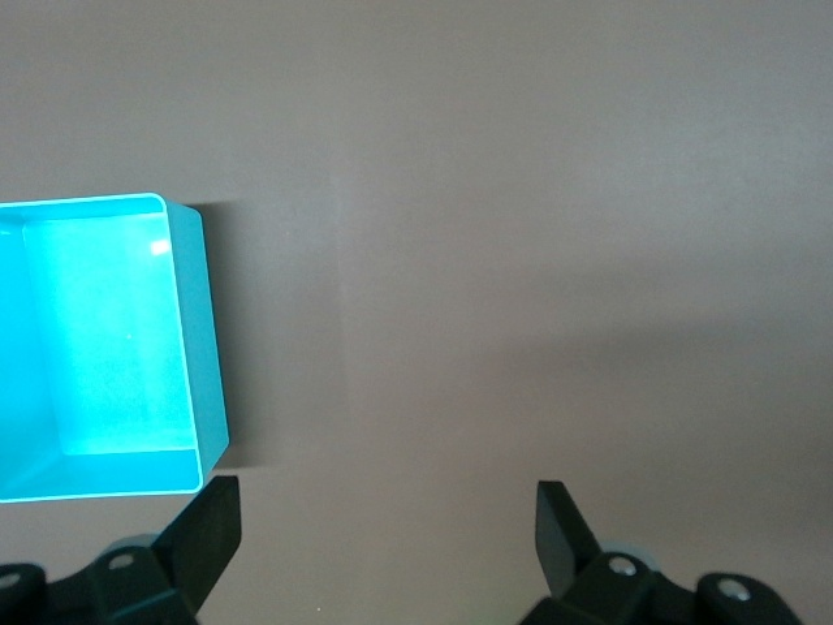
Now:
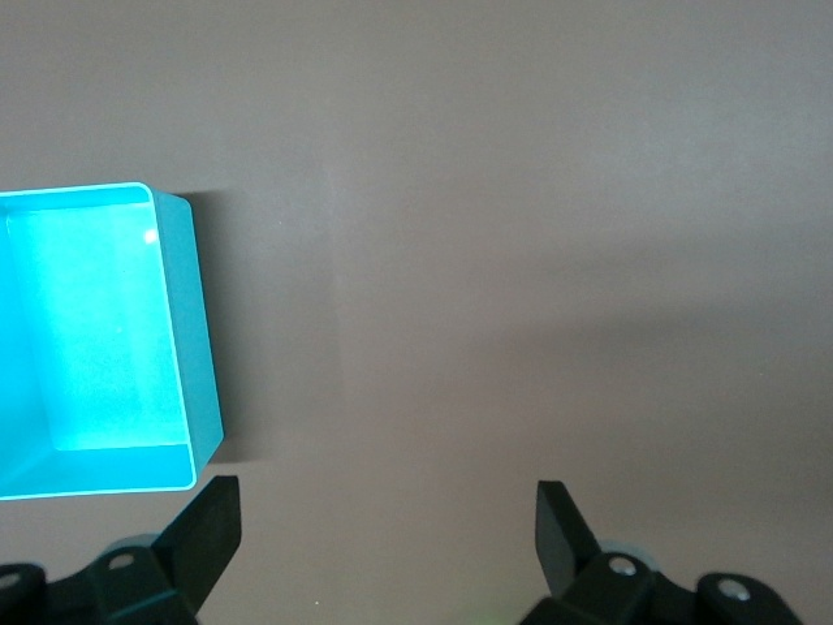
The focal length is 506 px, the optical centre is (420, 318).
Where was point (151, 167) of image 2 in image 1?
[163, 179]
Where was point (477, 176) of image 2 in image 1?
[478, 189]
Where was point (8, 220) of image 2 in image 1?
[24, 229]
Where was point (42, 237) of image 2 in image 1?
[56, 246]
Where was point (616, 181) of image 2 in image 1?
[613, 194]
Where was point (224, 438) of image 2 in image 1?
[230, 443]
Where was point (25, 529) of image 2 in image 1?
[32, 533]
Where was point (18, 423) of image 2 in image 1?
[29, 428]
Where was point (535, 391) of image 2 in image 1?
[535, 398]
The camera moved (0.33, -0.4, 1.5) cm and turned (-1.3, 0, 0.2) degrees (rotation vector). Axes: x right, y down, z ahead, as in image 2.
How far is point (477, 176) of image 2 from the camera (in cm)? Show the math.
In image 1: (478, 189)
Lens distortion: small
Corrected for the turn = (478, 189) rotated by (1.3, 0, -0.2) degrees = (478, 176)
Shift in x = 478 - 477 = 1 px, too small to triangulate
Depth ≈ 57.1 cm
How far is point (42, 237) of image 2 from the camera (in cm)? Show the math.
In image 1: (56, 246)
Lens distortion: small
Corrected for the turn = (56, 246) rotated by (1.3, 0, -0.2) degrees = (54, 236)
Shift in x = 54 - 42 = 12 px
Pixels from centre = 54 - 420 = -366 px
Depth = (focal length · move right - pixels from centre · move ahead) / shift = (506 · 0.33 - (-366) · 1.5) / 12 = (166.98 - (-549)) / 12 = 715.98 / 12 = 59.7 cm
